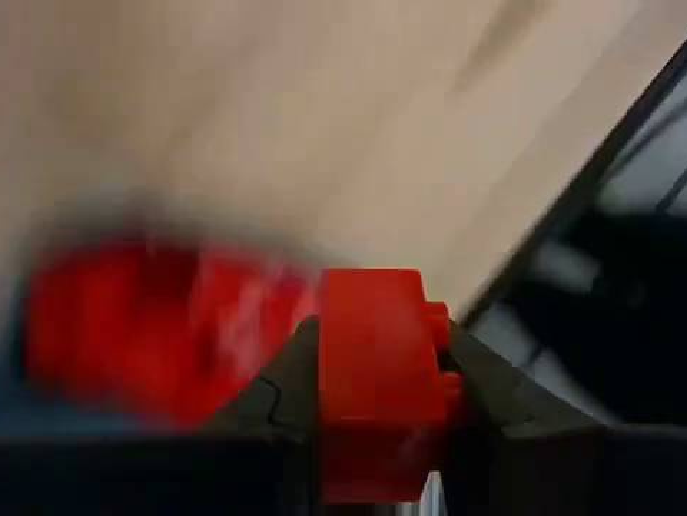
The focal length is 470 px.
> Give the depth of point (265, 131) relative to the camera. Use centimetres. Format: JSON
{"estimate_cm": 22.2}
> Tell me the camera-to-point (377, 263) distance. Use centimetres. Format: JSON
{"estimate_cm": 27.8}
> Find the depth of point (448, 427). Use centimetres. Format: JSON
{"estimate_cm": 7.0}
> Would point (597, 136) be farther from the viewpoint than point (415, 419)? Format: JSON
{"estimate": true}
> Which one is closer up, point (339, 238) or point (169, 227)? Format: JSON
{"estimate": "point (169, 227)"}
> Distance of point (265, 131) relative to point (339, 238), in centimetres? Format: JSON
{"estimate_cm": 7.2}
